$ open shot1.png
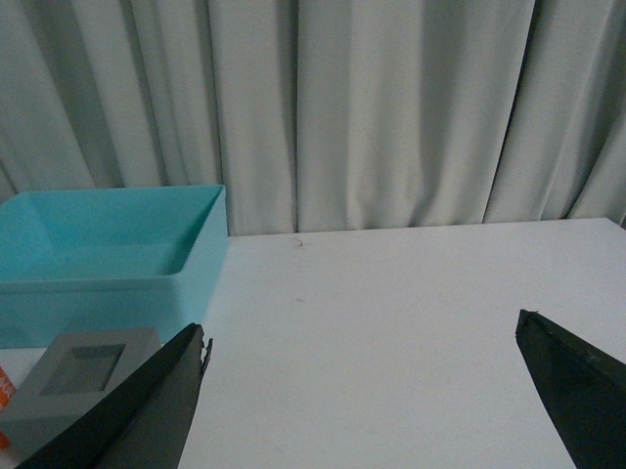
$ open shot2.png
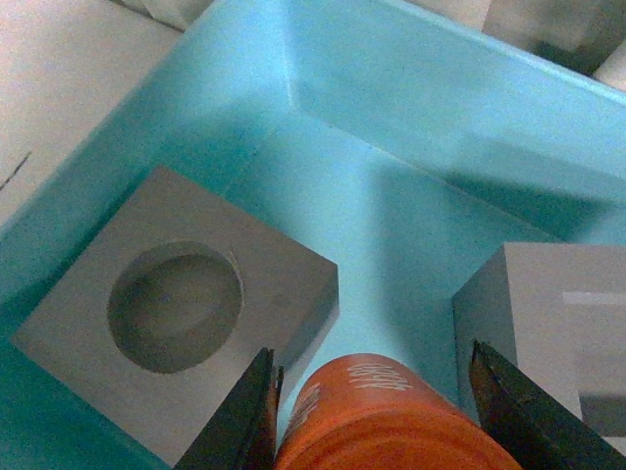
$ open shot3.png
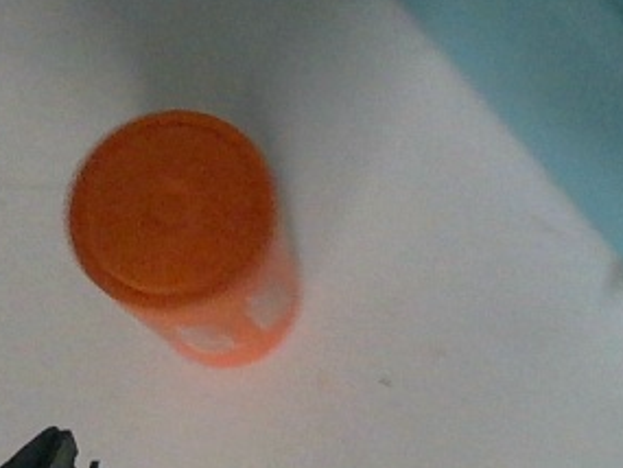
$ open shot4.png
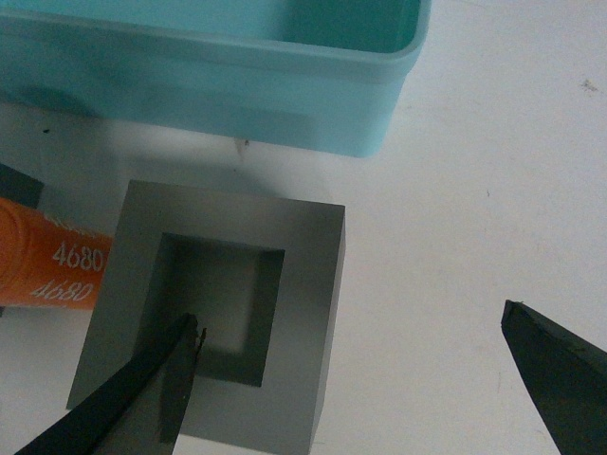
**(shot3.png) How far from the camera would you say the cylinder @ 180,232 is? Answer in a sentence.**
It's 0.184 metres away.

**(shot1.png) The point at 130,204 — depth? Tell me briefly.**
Roughly 0.603 metres from the viewpoint.

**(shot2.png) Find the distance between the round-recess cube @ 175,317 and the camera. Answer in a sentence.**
The depth is 0.183 metres.

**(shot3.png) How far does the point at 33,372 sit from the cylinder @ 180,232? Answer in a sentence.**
That's roughly 0.099 metres.

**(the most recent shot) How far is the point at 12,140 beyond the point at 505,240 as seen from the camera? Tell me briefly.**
0.048 metres more distance.

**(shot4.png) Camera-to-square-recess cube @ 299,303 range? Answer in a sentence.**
I'd estimate 0.140 metres.

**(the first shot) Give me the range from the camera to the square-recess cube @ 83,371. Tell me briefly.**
Approximately 0.347 metres.

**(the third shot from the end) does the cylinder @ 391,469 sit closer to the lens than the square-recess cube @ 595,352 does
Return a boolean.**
True

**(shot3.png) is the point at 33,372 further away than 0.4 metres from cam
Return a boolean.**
False

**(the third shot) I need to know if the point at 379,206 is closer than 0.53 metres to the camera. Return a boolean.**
True

